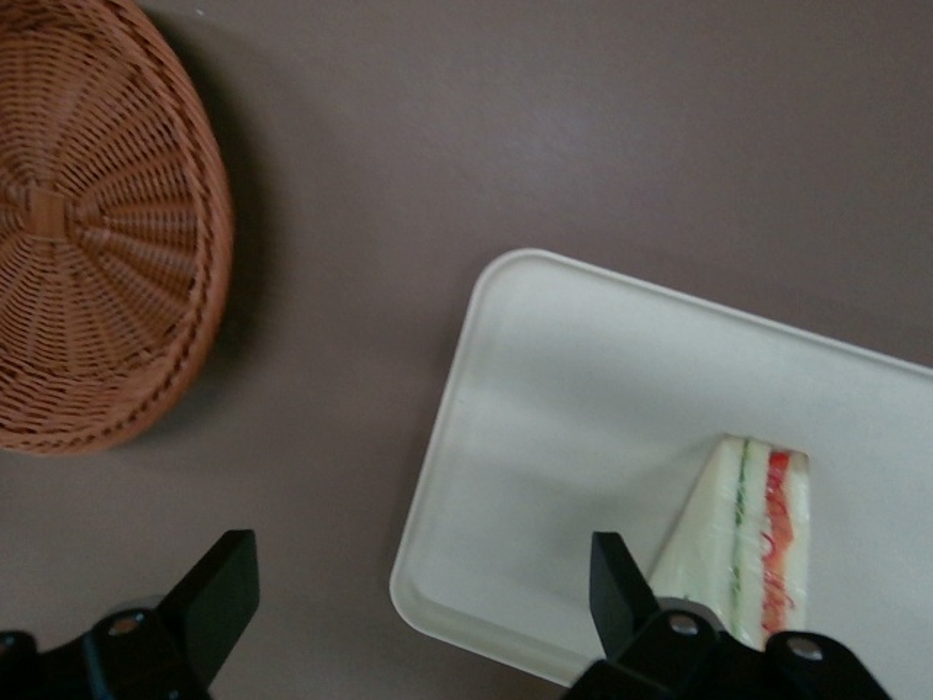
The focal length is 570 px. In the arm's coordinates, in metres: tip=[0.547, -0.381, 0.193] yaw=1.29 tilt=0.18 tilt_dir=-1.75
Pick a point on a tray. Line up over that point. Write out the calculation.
Tray: at (598, 382)
Going straight down, the gripper lands at: (503, 386)
Gap right in the picture: about 0.057 m
Gap up in the picture: about 0.004 m
Picture right, in the arm's axes = (cos(yaw), sin(yaw)) = (cos(1.29), sin(1.29)) = (0.277, 0.961)
Picture up, in the arm's axes = (-sin(yaw), cos(yaw)) = (-0.961, 0.277)
Move = gap right * picture right + gap up * picture up = 0.057 * (0.277, 0.961) + 0.004 * (-0.961, 0.277) = (0.012, 0.056) m
Target = tip + move = (0.547, -0.381) + (0.012, 0.056) = (0.559, -0.325) m
Length of the move = sqrt(0.012^2 + 0.056^2) = 0.057 m
Lined up before the move (within 0.02 m)? 0.057 >= 0.02, so no
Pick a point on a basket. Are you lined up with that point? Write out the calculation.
Basket: at (118, 219)
Going straight down, the gripper lands at: (503, 386)
Gap right in the picture: about -0.242 m
Gap up in the picture: about 0.105 m
Picture right, in the arm's axes = (cos(yaw), sin(yaw)) = (cos(1.29), sin(1.29)) = (0.277, 0.961)
Picture up, in the arm's axes = (-sin(yaw), cos(yaw)) = (-0.961, 0.277)
Move = gap right * picture right + gap up * picture up = -0.242 * (0.277, 0.961) + 0.105 * (-0.961, 0.277) = (-0.168, -0.203) m
Target = tip + move = (0.547, -0.381) + (-0.168, -0.203) = (0.379, -0.584) m
Length of the move = sqrt((-0.168)^2 + (-0.203)^2) = 0.264 m
Lined up (within 0.02 m)? 0.264 >= 0.02, so no
